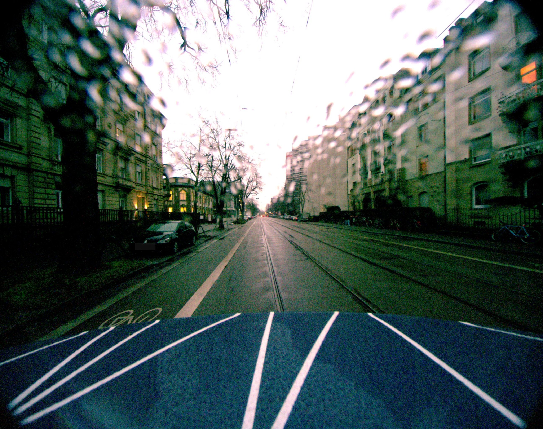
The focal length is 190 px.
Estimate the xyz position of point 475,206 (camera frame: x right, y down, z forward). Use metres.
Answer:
(16.71, -0.86, 15.69)

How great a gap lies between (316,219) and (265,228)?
65.3ft

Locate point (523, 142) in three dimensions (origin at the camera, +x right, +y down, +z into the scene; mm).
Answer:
(16421, -4817, 12479)

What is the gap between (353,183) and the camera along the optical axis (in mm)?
35717

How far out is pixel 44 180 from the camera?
12.9 metres

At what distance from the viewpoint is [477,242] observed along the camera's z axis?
9692mm

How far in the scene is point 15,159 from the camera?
37.6 feet

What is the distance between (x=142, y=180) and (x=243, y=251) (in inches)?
871

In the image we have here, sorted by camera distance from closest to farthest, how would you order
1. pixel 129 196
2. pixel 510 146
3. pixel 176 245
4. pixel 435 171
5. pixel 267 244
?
pixel 176 245, pixel 267 244, pixel 510 146, pixel 435 171, pixel 129 196

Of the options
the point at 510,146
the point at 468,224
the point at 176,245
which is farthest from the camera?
the point at 468,224

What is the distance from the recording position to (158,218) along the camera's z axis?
16.4m

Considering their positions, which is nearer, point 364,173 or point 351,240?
point 351,240

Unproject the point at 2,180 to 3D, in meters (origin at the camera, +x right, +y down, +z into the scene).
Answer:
(-15.62, -2.08, 11.03)

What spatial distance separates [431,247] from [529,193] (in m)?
10.5

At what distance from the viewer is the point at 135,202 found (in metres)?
22.4

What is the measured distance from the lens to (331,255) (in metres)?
7.70

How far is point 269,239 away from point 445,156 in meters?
18.4

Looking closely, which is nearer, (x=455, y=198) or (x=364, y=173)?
(x=455, y=198)

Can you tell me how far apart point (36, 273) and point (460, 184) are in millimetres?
26112

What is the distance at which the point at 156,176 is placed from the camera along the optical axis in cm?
2711

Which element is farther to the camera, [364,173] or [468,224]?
[364,173]

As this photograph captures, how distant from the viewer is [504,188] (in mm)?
13296

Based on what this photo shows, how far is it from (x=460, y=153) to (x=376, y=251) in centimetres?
1588
